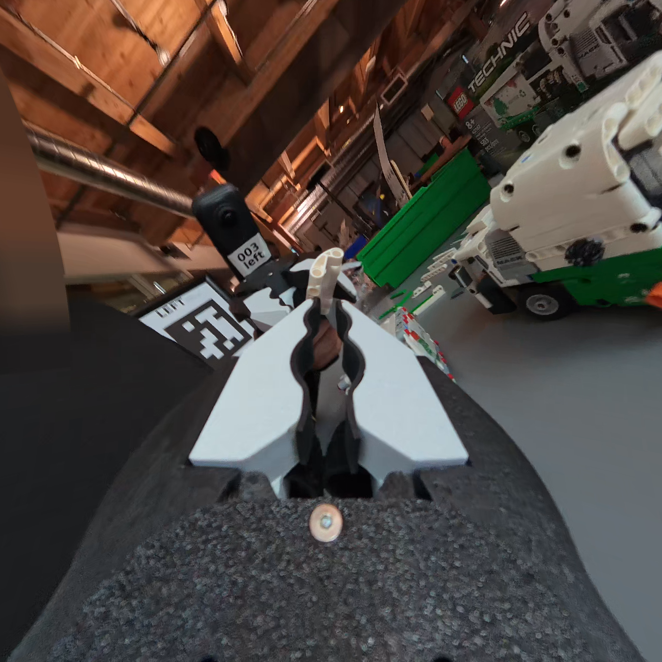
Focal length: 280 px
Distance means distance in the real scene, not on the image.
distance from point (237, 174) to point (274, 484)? about 4937 mm
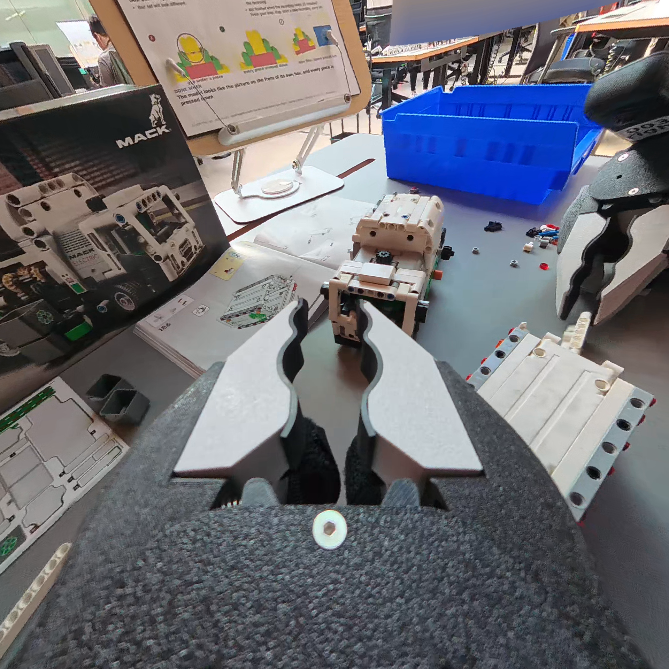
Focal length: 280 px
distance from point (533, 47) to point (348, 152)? about 2879 mm
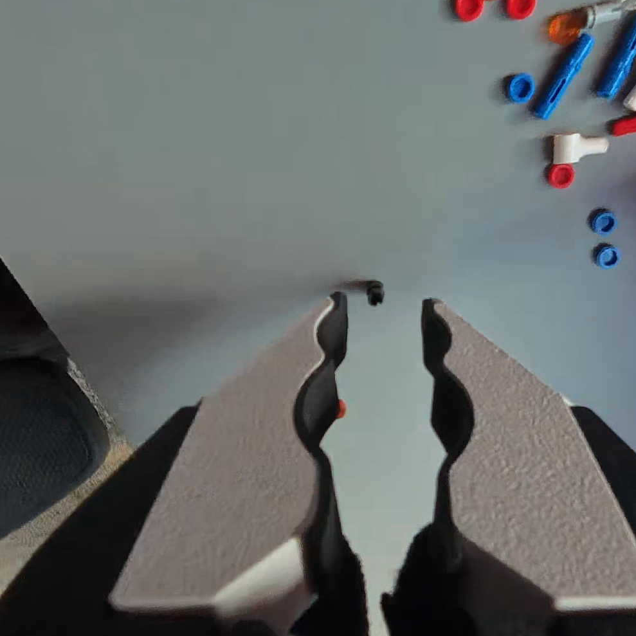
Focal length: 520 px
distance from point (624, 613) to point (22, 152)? about 198 mm
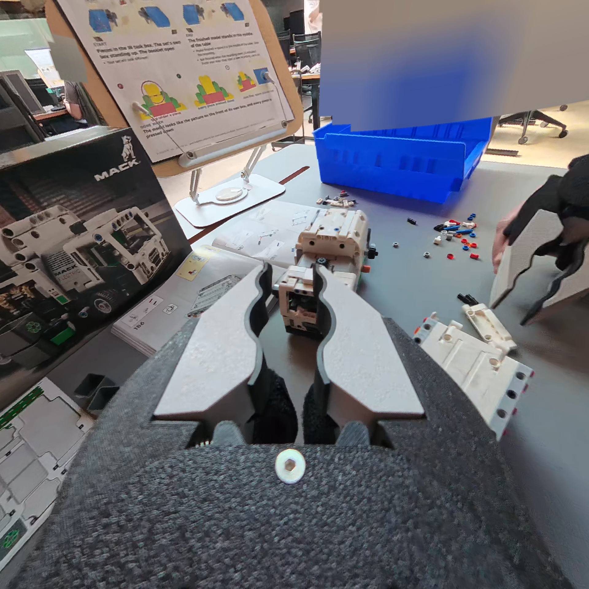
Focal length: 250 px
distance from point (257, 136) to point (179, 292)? about 306 mm
